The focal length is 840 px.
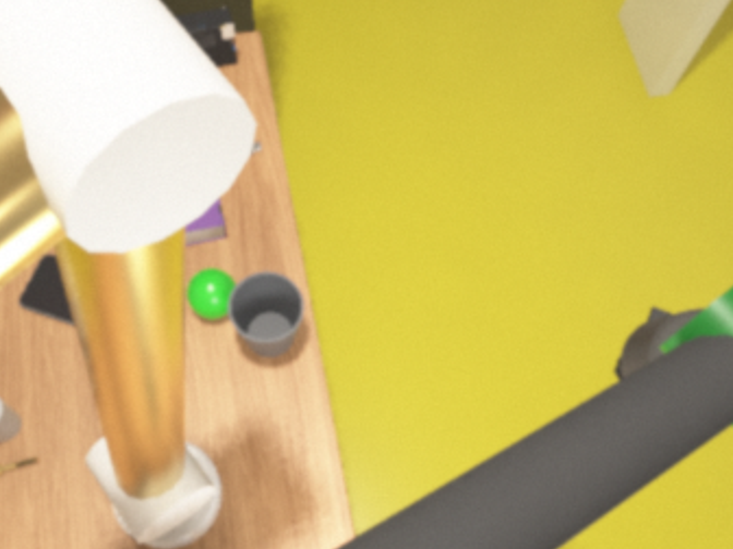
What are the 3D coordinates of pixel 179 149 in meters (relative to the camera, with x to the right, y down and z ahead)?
(-0.067, -0.045, 0.307)

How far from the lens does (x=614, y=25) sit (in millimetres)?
2388

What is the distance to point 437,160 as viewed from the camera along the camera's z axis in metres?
2.175

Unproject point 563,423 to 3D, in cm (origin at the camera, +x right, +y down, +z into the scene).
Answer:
(8.4, 6.4, 35.7)

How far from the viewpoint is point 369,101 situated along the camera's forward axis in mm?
2236

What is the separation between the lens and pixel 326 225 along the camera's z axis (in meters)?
2.080

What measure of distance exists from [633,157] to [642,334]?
5.843 ft

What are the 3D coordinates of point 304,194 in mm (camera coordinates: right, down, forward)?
(-155, -198, 2111)

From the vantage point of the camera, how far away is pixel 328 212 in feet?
6.873

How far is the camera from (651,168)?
2.202 m

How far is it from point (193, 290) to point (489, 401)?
1.142 meters

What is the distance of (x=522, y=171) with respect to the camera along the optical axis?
2176 millimetres

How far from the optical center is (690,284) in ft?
6.798

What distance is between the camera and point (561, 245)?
6.875 feet
